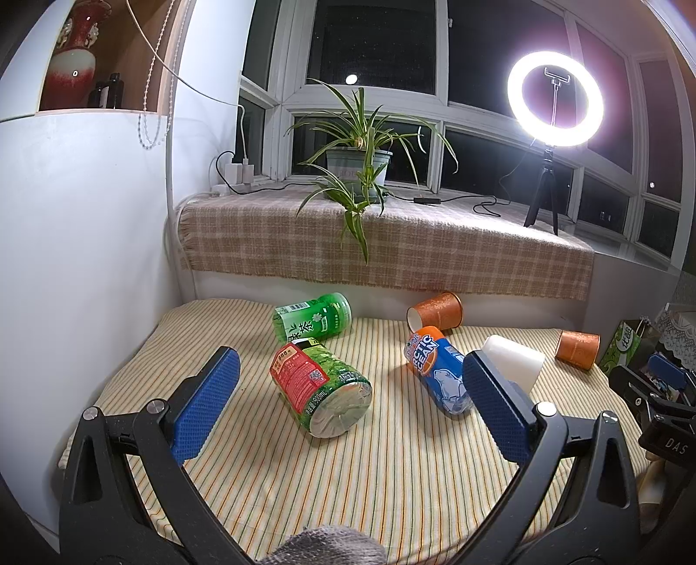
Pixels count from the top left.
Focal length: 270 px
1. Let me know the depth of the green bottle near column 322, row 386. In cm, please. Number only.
24.0
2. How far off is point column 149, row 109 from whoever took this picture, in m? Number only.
0.324
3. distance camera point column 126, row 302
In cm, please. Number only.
36.2
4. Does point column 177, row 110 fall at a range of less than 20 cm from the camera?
No.
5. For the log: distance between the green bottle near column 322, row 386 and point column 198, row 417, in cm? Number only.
18.4
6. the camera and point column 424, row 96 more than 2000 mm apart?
No.
